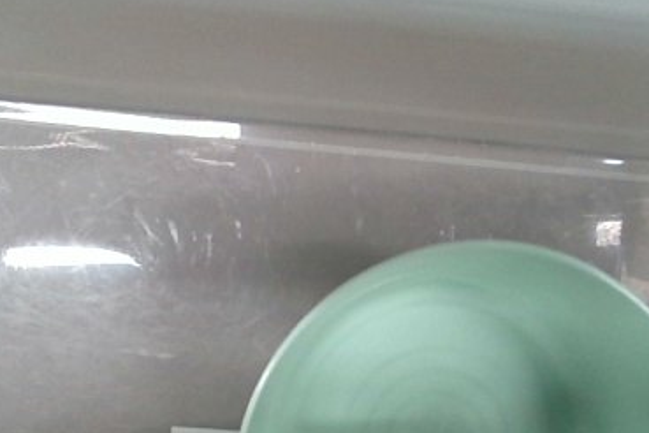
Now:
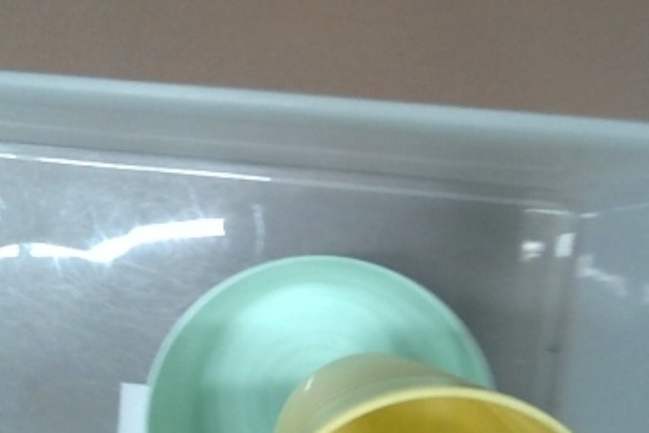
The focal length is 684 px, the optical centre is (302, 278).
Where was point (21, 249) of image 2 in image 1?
[33, 247]
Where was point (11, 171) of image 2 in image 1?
[19, 141]
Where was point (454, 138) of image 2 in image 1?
out of view
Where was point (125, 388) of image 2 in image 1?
out of view
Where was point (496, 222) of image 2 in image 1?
out of view
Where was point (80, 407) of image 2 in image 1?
out of view
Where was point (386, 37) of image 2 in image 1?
out of view
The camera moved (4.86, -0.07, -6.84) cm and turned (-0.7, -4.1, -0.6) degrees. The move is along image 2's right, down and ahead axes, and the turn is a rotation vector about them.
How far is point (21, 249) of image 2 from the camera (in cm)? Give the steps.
Match in image 1: (33, 247)
Lens distortion: small
With the camera's turn undone = (33, 247) rotated by (0.7, 4.1, 0.6) degrees = (88, 237)
Shift in x = 88 - 21 = 67 px
Pixels from centre = 88 - 302 = -214 px
Depth = (focal length * move right - pixels from centre * move ahead) / shift = (684 * 4.86 - (-214) * (-6.84)) / 67 = (3324.24 - 1463.76) / 67 = 1860.48 / 67 = 27.8 cm
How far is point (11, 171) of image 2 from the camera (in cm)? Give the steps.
Match in image 1: (19, 141)
Lens distortion: small
With the camera's turn undone = (19, 141) rotated by (0.7, 4.1, 0.6) degrees = (76, 133)
Shift in x = 76 - 11 = 65 px
Pixels from centre = 76 - 302 = -226 px
Depth = (focal length * move right - pixels from centre * move ahead) / shift = (684 * 4.86 - (-226) * (-6.84)) / 65 = (3324.24 - 1545.84) / 65 = 1778.4 / 65 = 27.4 cm
